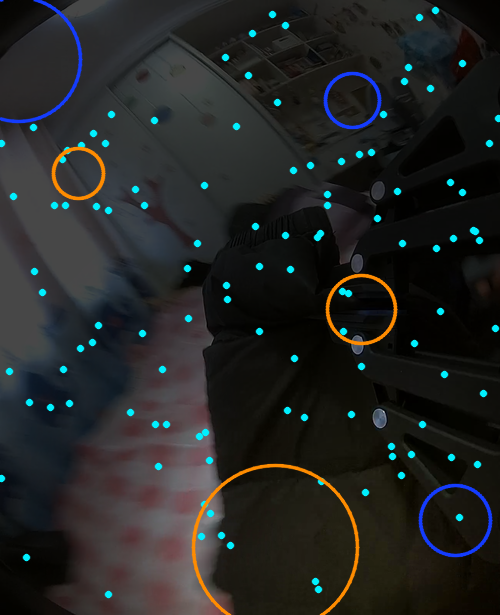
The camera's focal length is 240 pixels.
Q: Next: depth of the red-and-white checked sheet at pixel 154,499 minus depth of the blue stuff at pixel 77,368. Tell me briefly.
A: About -40.9 centimetres.
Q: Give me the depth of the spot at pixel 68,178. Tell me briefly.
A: Roughly 110.1 centimetres.
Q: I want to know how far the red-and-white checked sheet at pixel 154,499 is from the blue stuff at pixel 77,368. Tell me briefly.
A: Looks like 66.6 centimetres.
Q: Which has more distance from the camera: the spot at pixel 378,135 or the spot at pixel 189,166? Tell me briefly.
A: Farther: the spot at pixel 189,166
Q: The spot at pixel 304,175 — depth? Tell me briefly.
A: Close to 139.7 centimetres.
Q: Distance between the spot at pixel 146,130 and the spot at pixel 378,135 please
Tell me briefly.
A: 156.2 centimetres or so.
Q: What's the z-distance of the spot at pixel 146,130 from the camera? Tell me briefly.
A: Somewhere near 123.3 centimetres.
